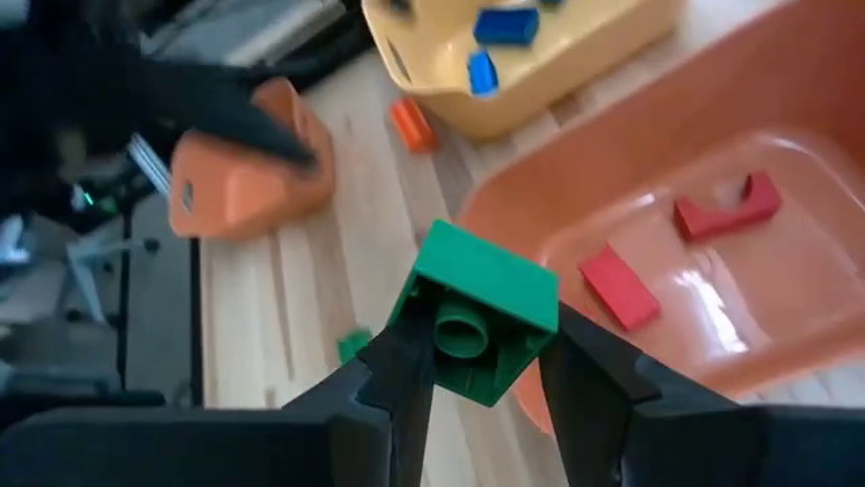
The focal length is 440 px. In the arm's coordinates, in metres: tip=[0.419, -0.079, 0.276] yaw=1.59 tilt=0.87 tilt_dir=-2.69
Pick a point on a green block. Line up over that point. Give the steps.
Green block: pixel (491, 290)
Where the gripper would land: (478, 322)
Error right in the image: about 0.011 m
Error up in the image: about 0.001 m
Image right, in the arm's axes = (cos(yaw), sin(yaw)) = (cos(1.59), sin(1.59)) = (-0.019, 1.000)
Image up, in the arm's axes = (-sin(yaw), cos(yaw)) = (-1.000, -0.019)
Move = error right * image right + error up * image up = 0.011 * (-0.019, 1.000) + 0.001 * (-1.000, -0.019) = (-0.001, 0.011) m
New position = tip + move = (0.419, -0.079) + (-0.001, 0.011) = (0.418, -0.068) m
Distance to move = sqrt((-0.001)^2 + 0.011^2) = 0.011 m
Lined up before moving (within 0.02 m)? 0.011 < 0.02, so yes
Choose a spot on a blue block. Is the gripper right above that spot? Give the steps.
Blue block: pixel (506, 26)
Where the gripper would land: (478, 322)
Error right in the image: about -0.041 m, after correcting for the viewing angle (in raw pixels, the point is right of the landing spot)
Error up in the image: about 0.359 m
Image right, in the arm's axes = (cos(yaw), sin(yaw)) = (cos(1.59), sin(1.59)) = (-0.019, 1.000)
Image up, in the arm's axes = (-sin(yaw), cos(yaw)) = (-1.000, -0.019)
Move = error right * image right + error up * image up = -0.041 * (-0.019, 1.000) + 0.359 * (-1.000, -0.019) = (-0.358, -0.048) m
New position = tip + move = (0.419, -0.079) + (-0.358, -0.048) = (0.061, -0.127) m
Distance to move = sqrt((-0.358)^2 + (-0.048)^2) = 0.361 m
Lined up (within 0.02 m)? 0.361 >= 0.02, so no
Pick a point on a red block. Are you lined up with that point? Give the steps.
Red block: pixel (626, 296)
Where the gripper would land: (478, 322)
Error right in the image: about 0.026 m
Error up in the image: about 0.068 m
Image right, in the arm's axes = (cos(yaw), sin(yaw)) = (cos(1.59), sin(1.59)) = (-0.019, 1.000)
Image up, in the arm's axes = (-sin(yaw), cos(yaw)) = (-1.000, -0.019)
Move = error right * image right + error up * image up = 0.026 * (-0.019, 1.000) + 0.068 * (-1.000, -0.019) = (-0.068, 0.025) m
New position = tip + move = (0.419, -0.079) + (-0.068, 0.025) = (0.351, -0.054) m
Distance to move = sqrt((-0.068)^2 + 0.025^2) = 0.072 m
Lined up (within 0.02 m)? 0.072 >= 0.02, so no
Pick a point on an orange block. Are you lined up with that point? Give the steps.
Orange block: pixel (407, 115)
Where the gripper would land: (478, 322)
Error right in the image: about -0.163 m
Error up in the image: about 0.299 m
Image right, in the arm's axes = (cos(yaw), sin(yaw)) = (cos(1.59), sin(1.59)) = (-0.019, 1.000)
Image up, in the arm's axes = (-sin(yaw), cos(yaw)) = (-1.000, -0.019)
Move = error right * image right + error up * image up = -0.163 * (-0.019, 1.000) + 0.299 * (-1.000, -0.019) = (-0.296, -0.169) m
New position = tip + move = (0.419, -0.079) + (-0.296, -0.169) = (0.123, -0.248) m
Distance to move = sqrt((-0.296)^2 + (-0.169)^2) = 0.341 m
Lined up (within 0.02 m)? 0.341 >= 0.02, so no
